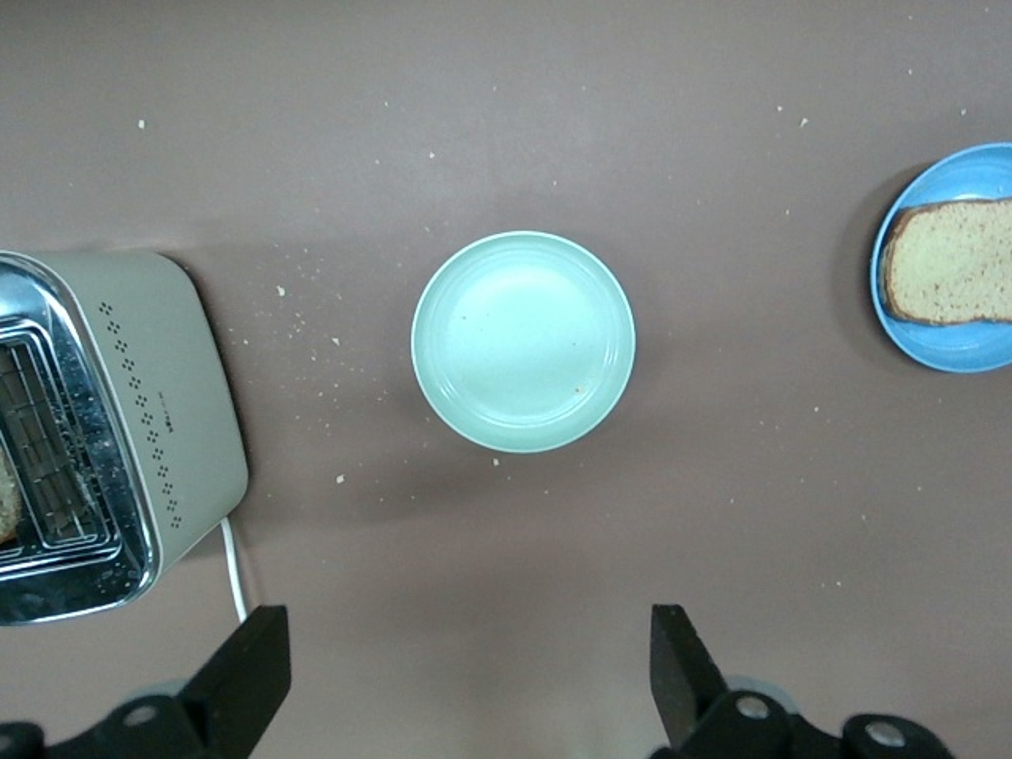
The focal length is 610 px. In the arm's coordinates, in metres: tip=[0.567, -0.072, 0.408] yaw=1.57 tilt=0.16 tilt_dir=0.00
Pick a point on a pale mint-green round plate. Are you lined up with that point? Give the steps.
Pale mint-green round plate: at (522, 331)
Spot straight below the gripper: (499, 345)
Error right in the picture ≈ 0.022 m
Error up in the picture ≈ 0.012 m
Picture right, in the arm's axes = (cos(yaw), sin(yaw)) = (cos(1.57), sin(1.57)) = (0.001, 1.000)
Picture up, in the arm's axes = (-sin(yaw), cos(yaw)) = (-1.000, 0.001)
Move = error right * picture right + error up * picture up = 0.022 * (0.001, 1.000) + 0.012 * (-1.000, 0.001) = (-0.012, 0.022) m
New position = tip + move = (0.567, -0.072) + (-0.012, 0.022) = (0.555, -0.050) m
Length of the move = sqrt((-0.012)^2 + 0.022^2) = 0.025 m
Lined up (within 0.02 m)? 0.025 >= 0.02, so no
